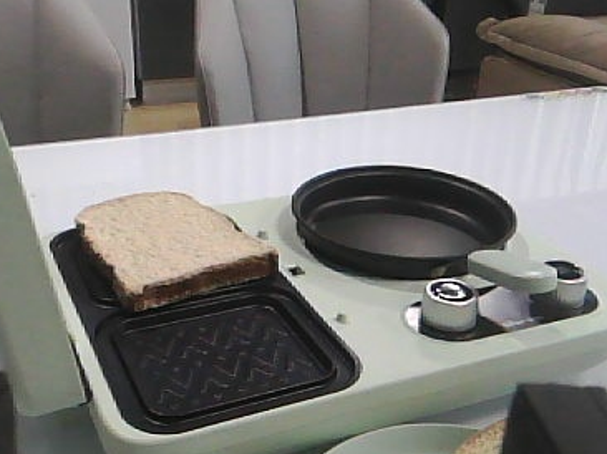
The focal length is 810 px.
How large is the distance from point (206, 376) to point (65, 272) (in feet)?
0.490

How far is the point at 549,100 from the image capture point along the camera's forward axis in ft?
3.773

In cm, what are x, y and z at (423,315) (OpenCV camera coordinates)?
(7.2, 5.4, 49.2)

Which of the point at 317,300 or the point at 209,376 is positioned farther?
the point at 317,300

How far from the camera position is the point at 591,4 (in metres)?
2.222

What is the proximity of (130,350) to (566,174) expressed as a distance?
58.9cm

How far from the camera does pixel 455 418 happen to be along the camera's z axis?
504mm

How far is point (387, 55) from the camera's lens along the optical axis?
4.913 ft

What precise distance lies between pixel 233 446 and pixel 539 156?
2.113 feet

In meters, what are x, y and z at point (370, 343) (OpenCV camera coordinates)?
(0.039, 0.068, 0.474)

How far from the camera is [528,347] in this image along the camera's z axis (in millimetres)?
484

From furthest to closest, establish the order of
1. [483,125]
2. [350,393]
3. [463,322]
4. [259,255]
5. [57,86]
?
[57,86], [483,125], [259,255], [463,322], [350,393]

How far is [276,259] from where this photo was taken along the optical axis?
0.538 m

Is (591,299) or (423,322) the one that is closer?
(423,322)

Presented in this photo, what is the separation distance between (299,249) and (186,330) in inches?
4.88

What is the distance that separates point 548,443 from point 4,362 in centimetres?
29.6

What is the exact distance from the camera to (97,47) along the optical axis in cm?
125.5

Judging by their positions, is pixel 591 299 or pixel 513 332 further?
pixel 591 299

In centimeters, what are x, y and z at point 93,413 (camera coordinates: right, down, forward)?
(-11.0, 9.8, 41.9)

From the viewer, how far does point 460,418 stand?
0.504 metres

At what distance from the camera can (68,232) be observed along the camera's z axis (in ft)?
1.920

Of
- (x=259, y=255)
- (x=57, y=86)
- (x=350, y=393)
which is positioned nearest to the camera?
(x=350, y=393)

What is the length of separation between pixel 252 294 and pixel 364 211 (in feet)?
0.548
